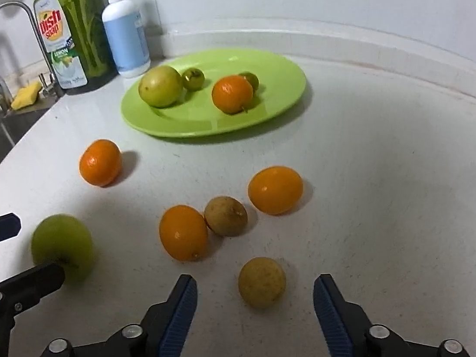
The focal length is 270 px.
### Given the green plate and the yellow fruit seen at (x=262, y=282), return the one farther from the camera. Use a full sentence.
As for the green plate and the yellow fruit seen at (x=262, y=282), the farther away is the green plate.

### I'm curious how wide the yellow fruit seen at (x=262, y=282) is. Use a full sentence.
In reality, the yellow fruit seen at (x=262, y=282) is 0.027 m wide.

